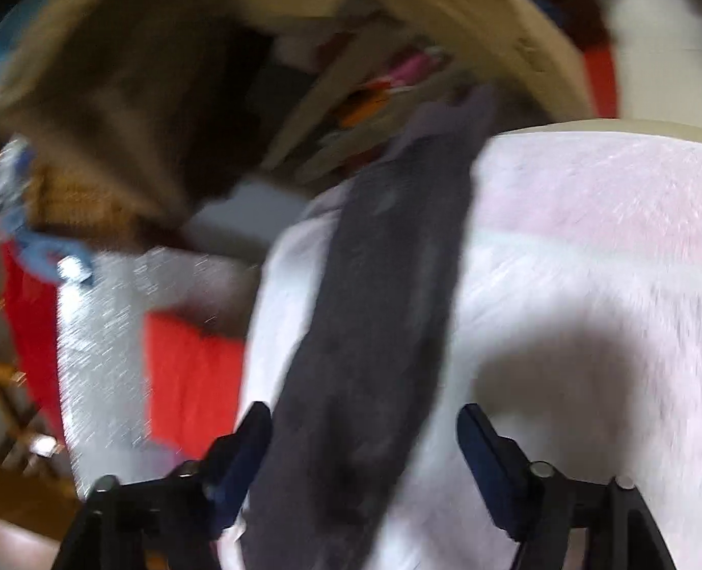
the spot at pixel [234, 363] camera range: 26.0 in.
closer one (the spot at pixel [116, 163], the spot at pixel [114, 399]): The spot at pixel [116, 163].
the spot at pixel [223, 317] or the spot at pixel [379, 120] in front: The spot at pixel [379, 120].
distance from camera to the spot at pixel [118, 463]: 28.6 in.
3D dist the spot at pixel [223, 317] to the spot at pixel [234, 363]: 10.1 in.
